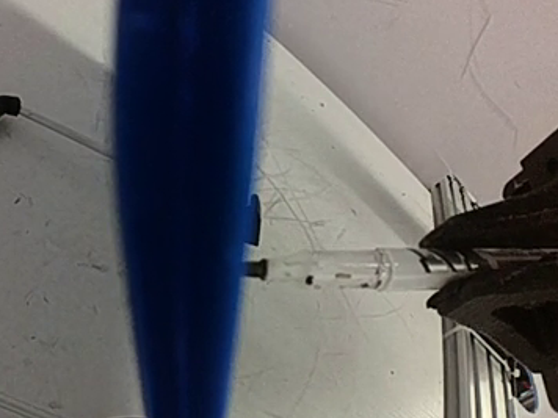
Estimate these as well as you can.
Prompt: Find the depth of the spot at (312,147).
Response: 20.2 inches.

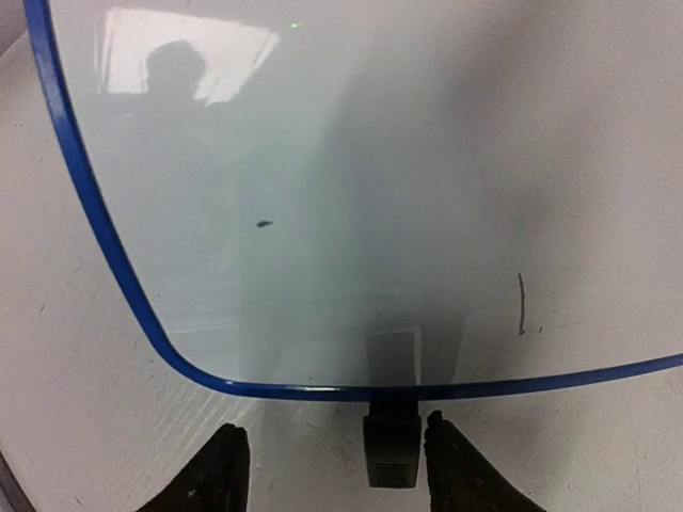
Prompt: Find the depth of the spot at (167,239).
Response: 5.5 inches.

